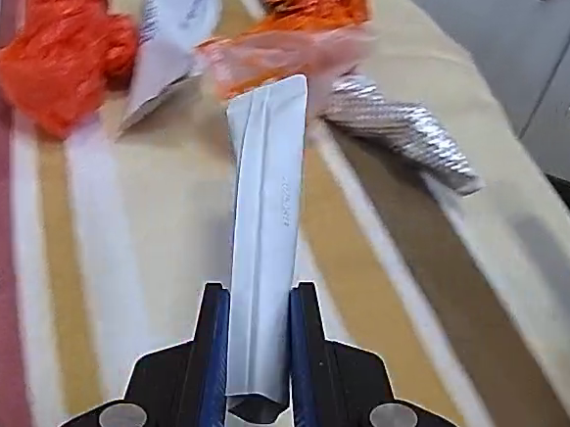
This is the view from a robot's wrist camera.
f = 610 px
If fog creeps into the image from the top edge, which of the shiny embossed foil wrapper at pixel (408,129) or the white sachet at pixel (180,15) is swallowed first?
the white sachet

True or false: from the camera, it is false that the white sachet at pixel (180,15) is left of the long white wrapper at pixel (267,120)?
false

After a pan to centre the shiny embossed foil wrapper at pixel (408,129) that goes twice as far as needed, on which side of centre does the shiny embossed foil wrapper at pixel (408,129) end up, left or right?
left

Moving the orange plastic bag at pixel (55,71) which way, left or right, would make it less off-centre in the picture?
right

If you rotated the image a full 360 degrees, which side of the shiny embossed foil wrapper at pixel (408,129) would the long white wrapper at pixel (267,120) be on, left or right?
left

After turning this image 90 degrees to the right, is the orange plastic bag at pixel (55,71) in the top or bottom half?
top

